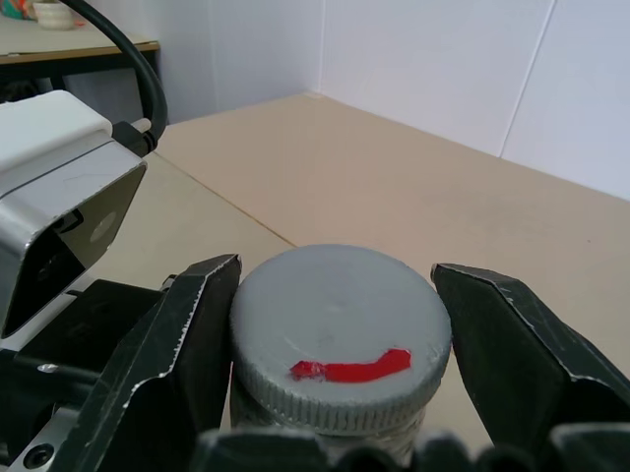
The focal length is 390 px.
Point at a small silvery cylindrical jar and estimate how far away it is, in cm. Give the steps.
Location: (342, 329)
Opposite edges: (231, 313), (438, 384)
Span in the image = sqrt((438 - 231)**2 + (384 - 313)**2) = 219 px
Real span ~ 4.4 cm
Distance from the camera = focal length * real span / span in the image = 390 * 4.4 / 219 = 7.8 cm
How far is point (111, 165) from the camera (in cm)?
9.6
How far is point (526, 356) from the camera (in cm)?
6.4
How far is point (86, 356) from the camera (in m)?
0.109
